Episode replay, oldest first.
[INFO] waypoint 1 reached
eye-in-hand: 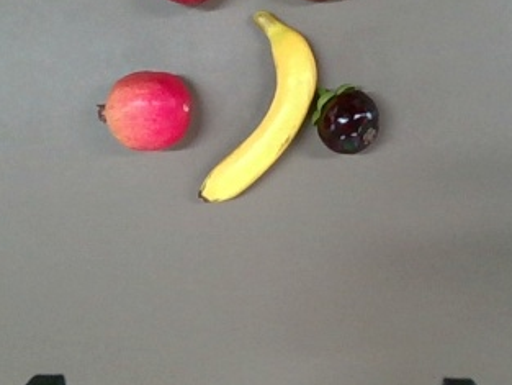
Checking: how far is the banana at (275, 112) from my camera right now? 59.8 centimetres
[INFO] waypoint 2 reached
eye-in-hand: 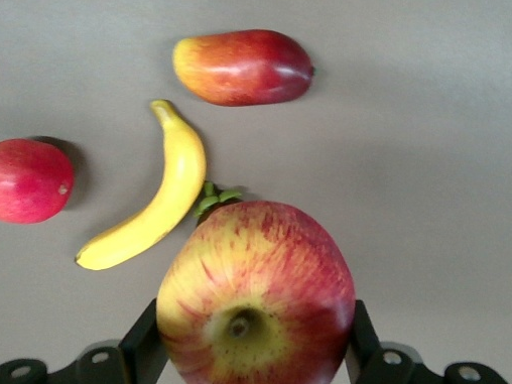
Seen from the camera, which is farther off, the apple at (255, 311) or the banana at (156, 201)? the banana
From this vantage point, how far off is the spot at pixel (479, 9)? 35.6 centimetres
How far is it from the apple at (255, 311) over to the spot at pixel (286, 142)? 29.0 centimetres
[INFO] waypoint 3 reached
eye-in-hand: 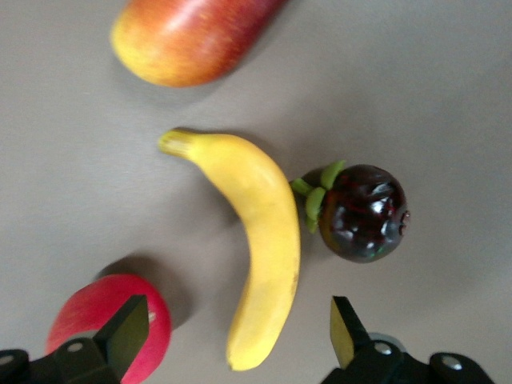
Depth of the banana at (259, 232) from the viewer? 19.8 centimetres
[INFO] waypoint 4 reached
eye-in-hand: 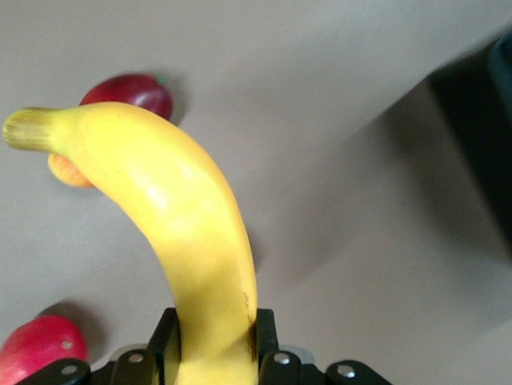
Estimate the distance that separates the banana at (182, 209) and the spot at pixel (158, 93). 19.9 centimetres
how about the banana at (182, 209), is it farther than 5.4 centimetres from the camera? yes
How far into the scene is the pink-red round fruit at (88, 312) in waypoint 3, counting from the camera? 19.2 centimetres
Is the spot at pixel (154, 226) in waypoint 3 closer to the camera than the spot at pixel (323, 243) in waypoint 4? yes
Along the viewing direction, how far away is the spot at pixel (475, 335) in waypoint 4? 38.8 centimetres
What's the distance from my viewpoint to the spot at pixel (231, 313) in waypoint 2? 12.5 centimetres
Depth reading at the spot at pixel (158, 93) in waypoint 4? 29.8 centimetres
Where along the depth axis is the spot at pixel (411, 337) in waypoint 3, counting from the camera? 27.1 centimetres
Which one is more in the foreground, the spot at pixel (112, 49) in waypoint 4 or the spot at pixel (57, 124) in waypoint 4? the spot at pixel (57, 124) in waypoint 4
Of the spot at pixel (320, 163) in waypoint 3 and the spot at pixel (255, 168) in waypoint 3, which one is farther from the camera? the spot at pixel (320, 163) in waypoint 3
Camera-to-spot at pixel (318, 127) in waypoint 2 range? 39.4 centimetres
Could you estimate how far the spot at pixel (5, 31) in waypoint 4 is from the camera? 32.1 centimetres
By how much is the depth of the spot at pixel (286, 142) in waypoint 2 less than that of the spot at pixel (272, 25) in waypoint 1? 20.5 centimetres
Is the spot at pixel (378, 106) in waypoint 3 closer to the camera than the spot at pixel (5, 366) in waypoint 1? yes
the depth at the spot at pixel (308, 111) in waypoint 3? 21.1 centimetres
